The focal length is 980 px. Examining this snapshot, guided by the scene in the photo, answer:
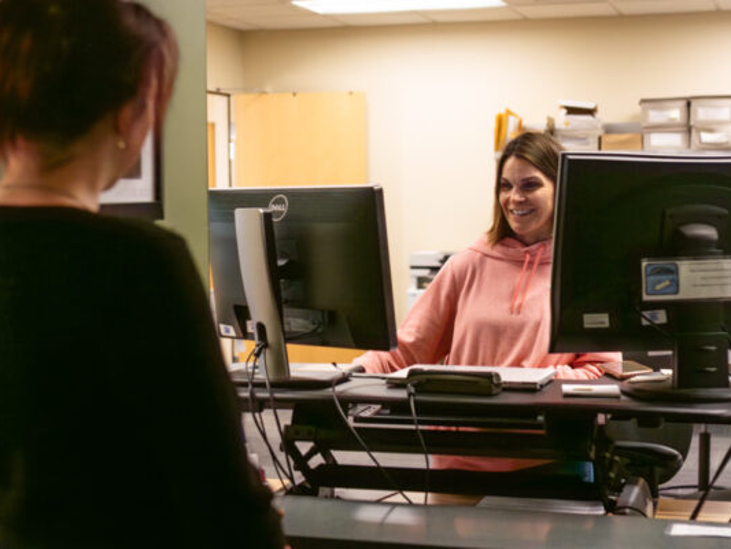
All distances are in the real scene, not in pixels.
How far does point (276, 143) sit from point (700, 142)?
2882mm

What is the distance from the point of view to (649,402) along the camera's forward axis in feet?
5.95

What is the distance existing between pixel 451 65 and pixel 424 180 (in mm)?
828

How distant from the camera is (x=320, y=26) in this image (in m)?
7.06

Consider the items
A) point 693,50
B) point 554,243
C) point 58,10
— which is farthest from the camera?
point 693,50

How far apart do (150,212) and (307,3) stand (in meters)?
5.19

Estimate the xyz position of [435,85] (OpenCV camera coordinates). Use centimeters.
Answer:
(49, -133, 691)

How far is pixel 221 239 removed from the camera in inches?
84.4

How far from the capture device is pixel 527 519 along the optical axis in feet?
5.32

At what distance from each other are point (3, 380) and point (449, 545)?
2.88 ft

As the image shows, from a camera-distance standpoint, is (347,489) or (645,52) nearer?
(347,489)

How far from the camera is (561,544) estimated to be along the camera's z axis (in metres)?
1.50

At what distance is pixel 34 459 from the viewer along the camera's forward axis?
817 mm

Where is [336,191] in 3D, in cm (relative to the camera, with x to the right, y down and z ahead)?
(-6, -17, 200)

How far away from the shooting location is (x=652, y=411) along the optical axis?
1770 mm

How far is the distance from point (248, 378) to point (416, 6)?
469 centimetres

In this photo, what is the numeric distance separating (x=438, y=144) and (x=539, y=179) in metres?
4.40

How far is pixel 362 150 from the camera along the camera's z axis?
6.92 meters

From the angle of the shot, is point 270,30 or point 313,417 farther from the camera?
point 270,30

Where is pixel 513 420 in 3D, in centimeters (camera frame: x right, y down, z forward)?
(28, 27, 182)

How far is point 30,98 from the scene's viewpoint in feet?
2.60

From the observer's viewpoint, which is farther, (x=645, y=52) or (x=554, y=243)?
(x=645, y=52)

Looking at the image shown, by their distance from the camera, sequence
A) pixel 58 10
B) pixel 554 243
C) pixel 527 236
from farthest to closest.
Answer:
pixel 527 236, pixel 554 243, pixel 58 10
